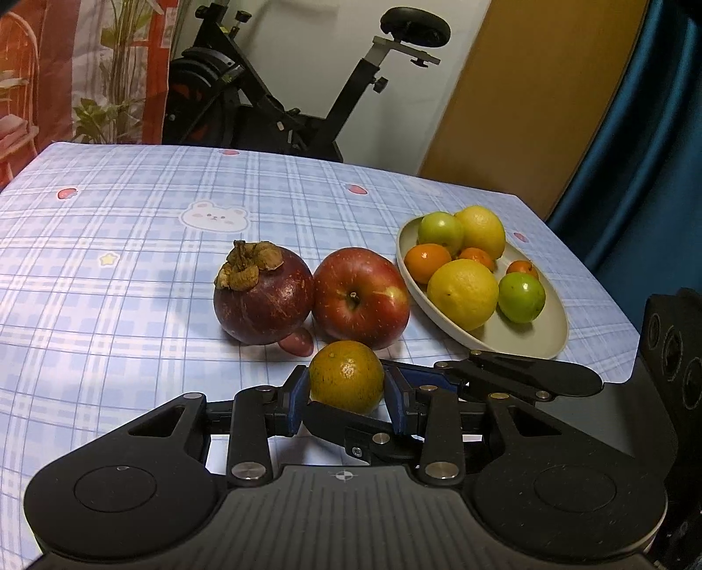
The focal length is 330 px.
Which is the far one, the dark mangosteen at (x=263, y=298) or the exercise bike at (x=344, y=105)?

the exercise bike

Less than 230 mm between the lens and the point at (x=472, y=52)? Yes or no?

no

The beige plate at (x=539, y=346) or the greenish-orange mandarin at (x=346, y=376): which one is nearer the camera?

the greenish-orange mandarin

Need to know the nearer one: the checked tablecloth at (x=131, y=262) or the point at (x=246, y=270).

the point at (x=246, y=270)

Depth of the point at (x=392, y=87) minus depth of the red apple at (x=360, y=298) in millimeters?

about 841 mm

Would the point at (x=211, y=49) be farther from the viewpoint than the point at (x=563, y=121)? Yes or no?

yes

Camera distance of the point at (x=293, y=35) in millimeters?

about 948 mm

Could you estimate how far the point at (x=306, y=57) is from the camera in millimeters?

about 1006 mm

